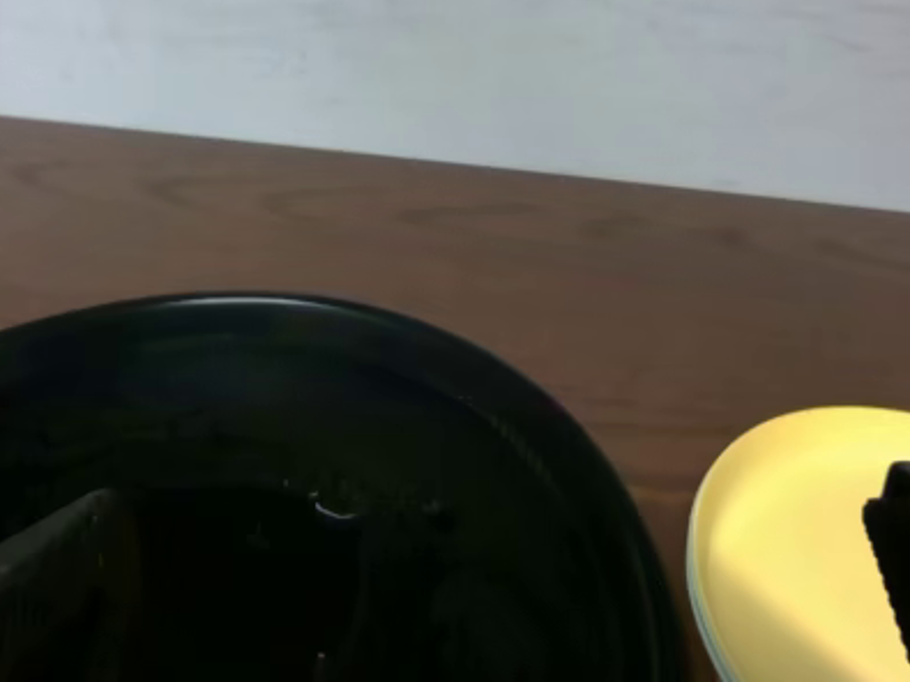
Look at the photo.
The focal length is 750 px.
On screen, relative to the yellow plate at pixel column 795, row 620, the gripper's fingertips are higher.
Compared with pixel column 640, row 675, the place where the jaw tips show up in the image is higher.
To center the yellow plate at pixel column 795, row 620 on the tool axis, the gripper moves 4 inches to the right and 6 inches down.
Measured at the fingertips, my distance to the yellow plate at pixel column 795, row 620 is 9 inches.
